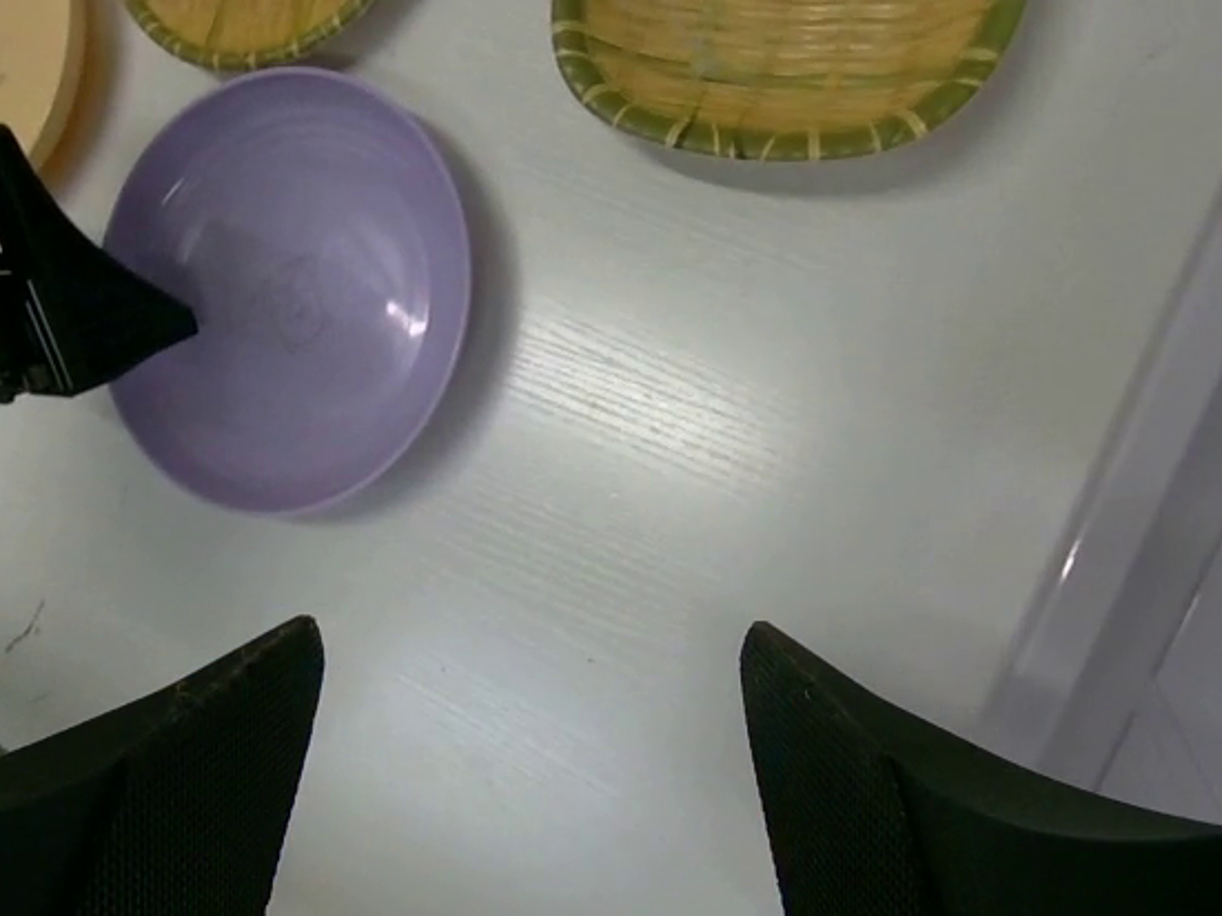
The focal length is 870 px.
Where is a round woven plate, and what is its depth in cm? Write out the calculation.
Position in the image: (732, 78)
Opposite edges: (566, 80), (985, 80)
Span in pixels = 985 - 566 = 419 px
Physical span ≈ 14.6 cm
Distance = focal length · physical span / span in pixels = 870 · 14.6 / 419 = 30.3 cm
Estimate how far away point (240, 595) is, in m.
0.427
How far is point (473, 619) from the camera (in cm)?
38.6
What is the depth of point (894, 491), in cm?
32.8
